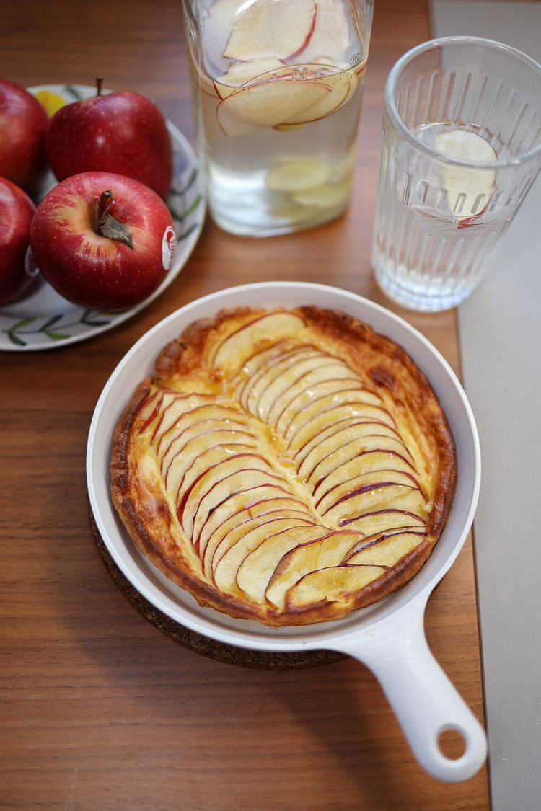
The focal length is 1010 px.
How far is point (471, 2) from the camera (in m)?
0.737
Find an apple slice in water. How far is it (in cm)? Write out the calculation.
Pixel: (267, 103)
Endpoints: (217, 119), (325, 84)
Apparent span = sqrt((325 - 217)^2 + (119 - 84)^2) = 114 px
Real span: about 6.1 cm
Depth = focal length * real span / apparent span = 1010 * 6.1 / 114 = 54.0 cm
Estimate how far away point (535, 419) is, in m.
0.588
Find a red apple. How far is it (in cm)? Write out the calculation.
Pixel: (103, 240)
Endpoints: (37, 213), (169, 266)
Apparent span = sqrt((169 - 37)^2 + (266 - 213)^2) = 142 px
Real span: about 7.9 cm
Depth = focal length * real span / apparent span = 1010 * 7.9 / 142 = 56.2 cm
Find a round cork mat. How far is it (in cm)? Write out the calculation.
Pixel: (201, 640)
Endpoints: (102, 557), (340, 659)
Apparent span = sqrt((340 - 102)^2 + (659 - 557)^2) = 259 px
Real span: about 13.0 cm
Depth = focal length * real span / apparent span = 1010 * 13.0 / 259 = 50.7 cm
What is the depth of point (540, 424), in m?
0.587
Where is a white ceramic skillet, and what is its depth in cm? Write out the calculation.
Pixel: (366, 627)
Endpoints: (172, 315), (480, 765)
Apparent span = sqrt((480 - 172)^2 + (765 - 315)^2) = 545 px
Real span: about 26.8 cm
Depth = focal length * real span / apparent span = 1010 * 26.8 / 545 = 49.7 cm
